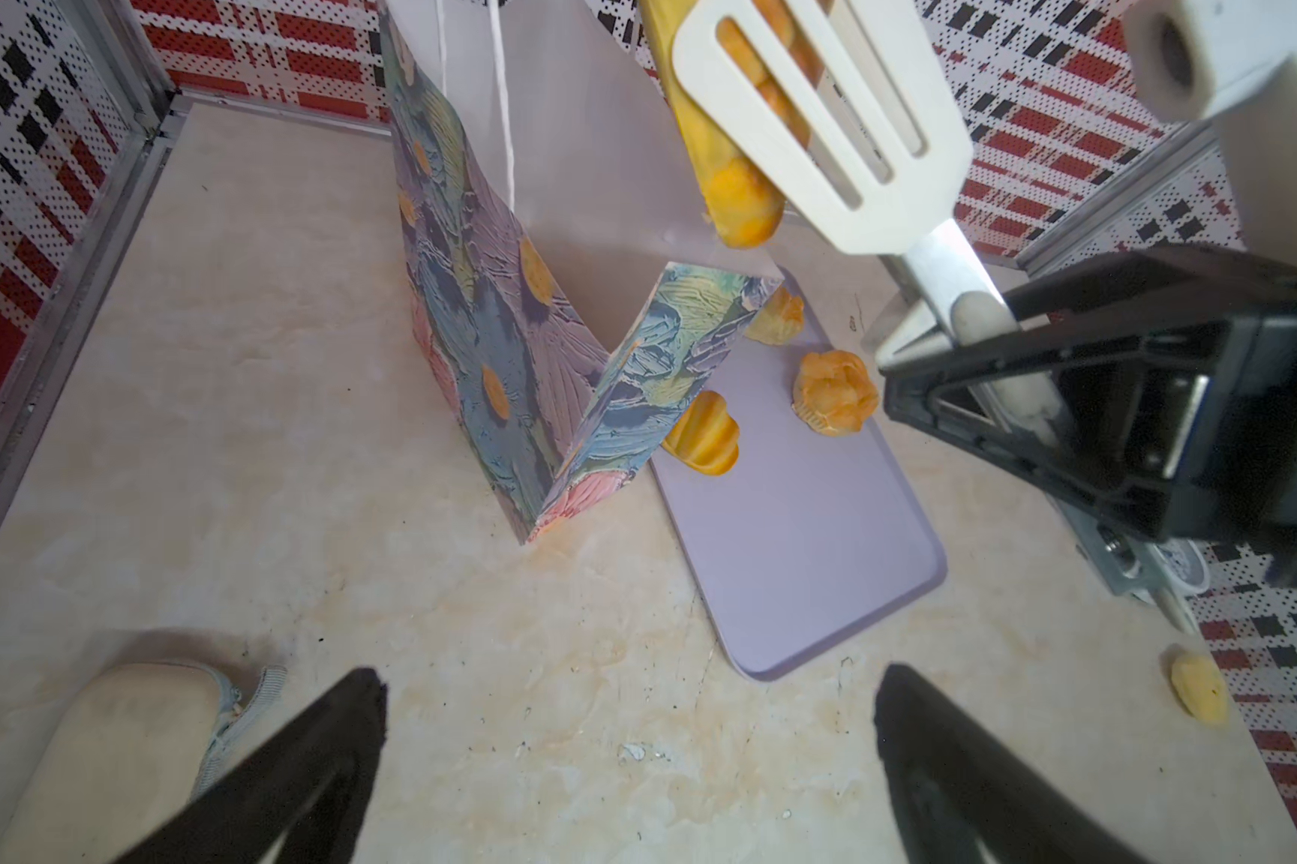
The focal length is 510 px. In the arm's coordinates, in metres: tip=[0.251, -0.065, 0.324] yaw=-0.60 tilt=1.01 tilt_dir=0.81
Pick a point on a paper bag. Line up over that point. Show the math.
Paper bag: at (556, 340)
Going straight down, the gripper lands at: (513, 717)
Offset right in the picture ~ -0.012 m, after correcting for the viewing angle (in raw pixels, the point is right of the landing spot)
Offset up in the picture ~ 0.127 m
Picture right, in the arm's axes = (cos(yaw), sin(yaw)) = (cos(-0.60), sin(-0.60)) = (0.825, -0.565)
Picture up, in the arm's axes = (-sin(yaw), cos(yaw)) = (0.565, 0.825)
Move = offset right * picture right + offset up * picture up = -0.012 * (0.825, -0.565) + 0.127 * (0.565, 0.825) = (0.062, 0.112) m
Target = tip + move = (0.251, -0.065) + (0.062, 0.112) = (0.313, 0.047) m
Length of the move = sqrt(0.062**2 + 0.112**2) = 0.128 m
Lined up before moving (within 0.02 m)? 0.128 >= 0.02, so no
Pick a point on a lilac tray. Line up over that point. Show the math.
Lilac tray: at (807, 537)
Going straight down, the gripper lands at: (513, 717)
Offset right in the picture ~ 0.261 m
Offset up in the picture ~ 0.139 m
Picture right, in the arm's axes = (cos(yaw), sin(yaw)) = (cos(-0.60), sin(-0.60)) = (0.825, -0.565)
Picture up, in the arm's axes = (-sin(yaw), cos(yaw)) = (0.565, 0.825)
Move = offset right * picture right + offset up * picture up = 0.261 * (0.825, -0.565) + 0.139 * (0.565, 0.825) = (0.294, -0.033) m
Target = tip + move = (0.251, -0.065) + (0.294, -0.033) = (0.545, -0.098) m
Length of the move = sqrt(0.294**2 + (-0.033)**2) = 0.296 m
Lined up before moving (within 0.02 m)? 0.296 >= 0.02, so no
